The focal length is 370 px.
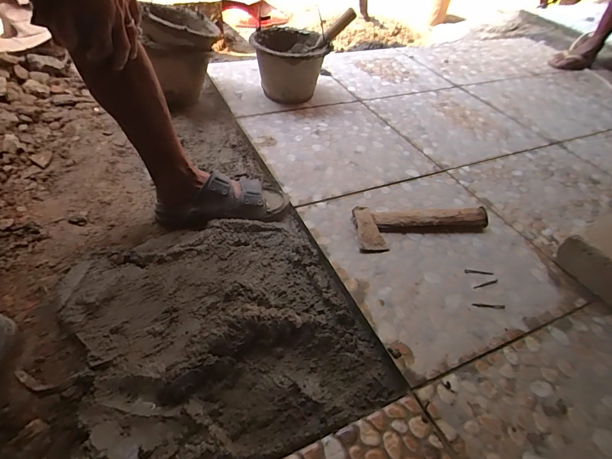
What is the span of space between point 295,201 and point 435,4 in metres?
2.123

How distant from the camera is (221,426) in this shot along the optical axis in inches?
18.20

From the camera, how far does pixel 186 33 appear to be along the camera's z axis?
0.977m

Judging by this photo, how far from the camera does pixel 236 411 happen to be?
479mm

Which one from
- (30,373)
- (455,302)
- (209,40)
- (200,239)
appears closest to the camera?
(30,373)

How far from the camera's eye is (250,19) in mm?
1906

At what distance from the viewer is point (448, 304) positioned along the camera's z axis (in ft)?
1.962

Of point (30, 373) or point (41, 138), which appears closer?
point (30, 373)

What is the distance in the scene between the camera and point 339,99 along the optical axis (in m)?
1.106

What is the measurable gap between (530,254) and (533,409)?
30.8 cm

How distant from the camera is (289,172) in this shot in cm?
82.3

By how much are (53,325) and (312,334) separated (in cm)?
38.9

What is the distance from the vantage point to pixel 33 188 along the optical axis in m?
0.765

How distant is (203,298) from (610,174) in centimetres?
105.5

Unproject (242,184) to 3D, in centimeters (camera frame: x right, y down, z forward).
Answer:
(-12.8, -9.1, 73.7)

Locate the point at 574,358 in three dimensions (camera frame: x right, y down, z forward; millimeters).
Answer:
(402, 193, 546)

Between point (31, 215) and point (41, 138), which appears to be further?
point (41, 138)

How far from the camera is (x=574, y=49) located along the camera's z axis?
1.654m

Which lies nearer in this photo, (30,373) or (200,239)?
(30,373)

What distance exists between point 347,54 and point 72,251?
121.3cm

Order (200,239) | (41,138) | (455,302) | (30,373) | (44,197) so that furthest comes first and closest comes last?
(41,138) > (44,197) > (200,239) > (455,302) > (30,373)

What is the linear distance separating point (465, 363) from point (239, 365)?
0.327 meters

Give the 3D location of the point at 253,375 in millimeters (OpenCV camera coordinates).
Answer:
(-74, 207, 517)
